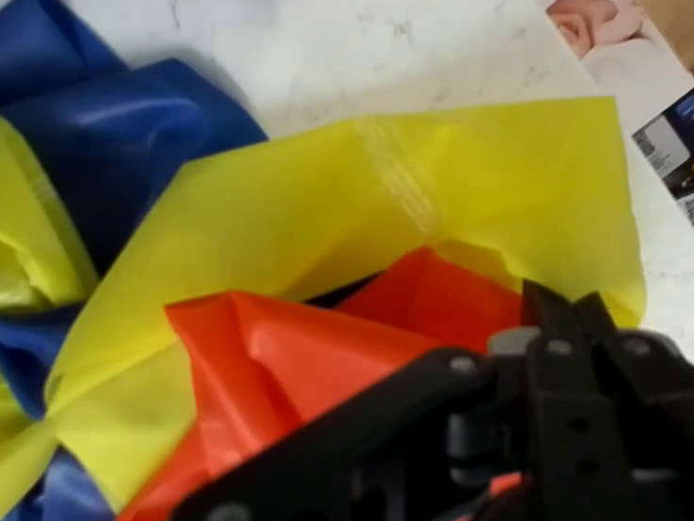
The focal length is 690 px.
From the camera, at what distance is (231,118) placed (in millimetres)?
235

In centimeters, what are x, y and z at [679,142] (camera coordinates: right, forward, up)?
(18.8, 37.5, 6.7)

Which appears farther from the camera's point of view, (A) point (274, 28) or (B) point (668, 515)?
(A) point (274, 28)

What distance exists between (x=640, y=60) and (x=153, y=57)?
23.8 cm

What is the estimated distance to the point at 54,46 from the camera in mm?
238

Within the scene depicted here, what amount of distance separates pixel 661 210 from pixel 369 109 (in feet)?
0.351

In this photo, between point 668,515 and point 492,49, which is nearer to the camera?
point 668,515

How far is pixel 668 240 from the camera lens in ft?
0.762

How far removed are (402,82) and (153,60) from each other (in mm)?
84

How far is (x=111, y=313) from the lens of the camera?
0.200 m

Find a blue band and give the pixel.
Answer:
(129, 111)

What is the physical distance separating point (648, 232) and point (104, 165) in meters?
0.187

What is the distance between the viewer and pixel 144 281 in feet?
0.657

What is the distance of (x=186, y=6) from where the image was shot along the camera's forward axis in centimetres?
23.7

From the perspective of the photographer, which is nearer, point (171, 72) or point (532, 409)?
point (532, 409)

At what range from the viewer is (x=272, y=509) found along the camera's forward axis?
9.0cm

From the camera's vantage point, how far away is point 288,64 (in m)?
0.237

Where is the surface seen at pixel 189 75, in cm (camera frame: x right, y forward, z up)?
(-5.1, 23.5, 6.1)
